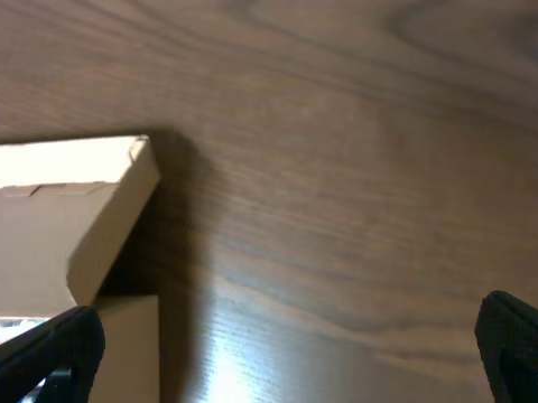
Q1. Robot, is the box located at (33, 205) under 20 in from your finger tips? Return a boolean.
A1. True

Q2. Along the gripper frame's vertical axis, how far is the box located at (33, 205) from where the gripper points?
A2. Down 2.3 in

